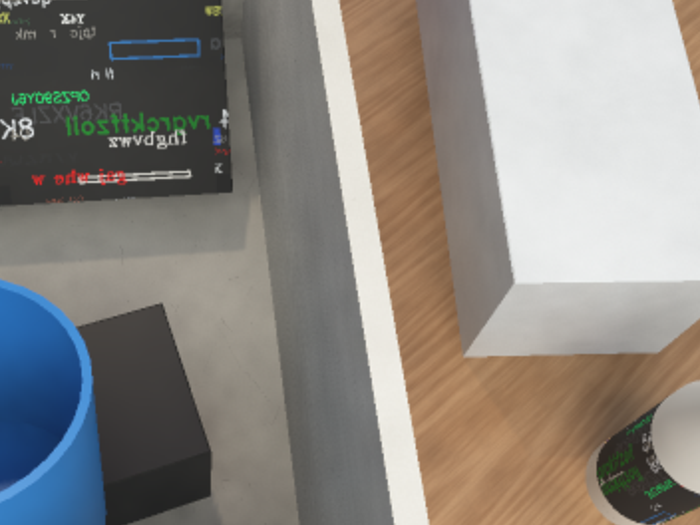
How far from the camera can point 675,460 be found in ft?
1.31

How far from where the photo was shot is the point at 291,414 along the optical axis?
45.1 centimetres

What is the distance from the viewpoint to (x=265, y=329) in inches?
19.37

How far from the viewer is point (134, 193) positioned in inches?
18.83

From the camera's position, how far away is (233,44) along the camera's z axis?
56.9 centimetres

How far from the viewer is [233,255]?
0.51m
